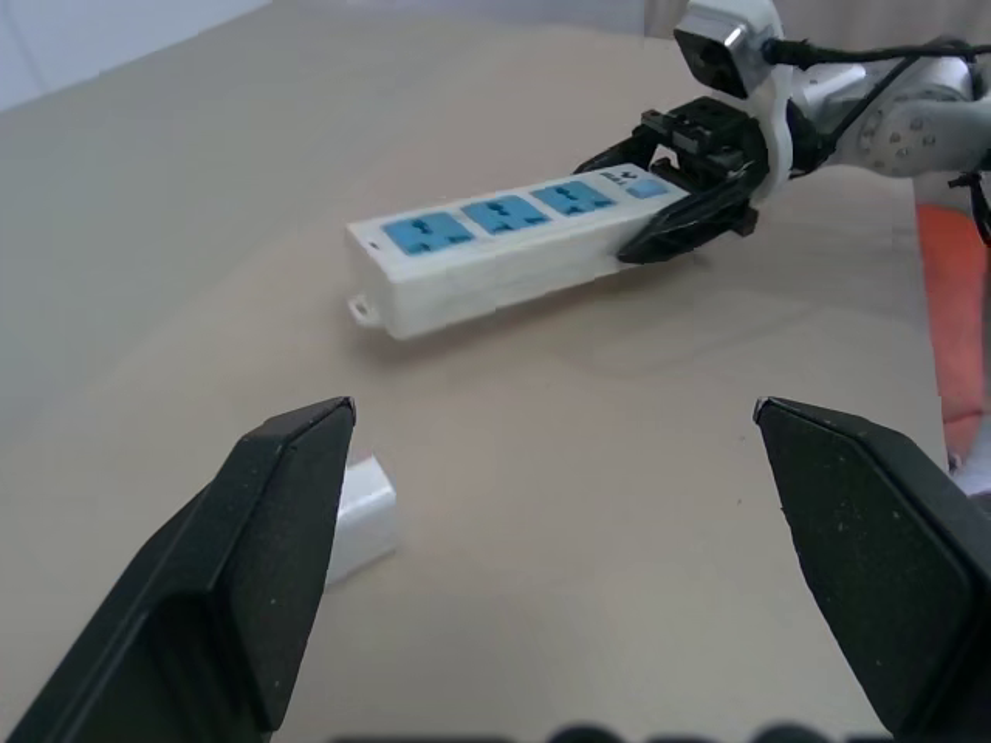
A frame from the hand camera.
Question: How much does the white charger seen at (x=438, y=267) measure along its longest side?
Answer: 14.4 centimeters

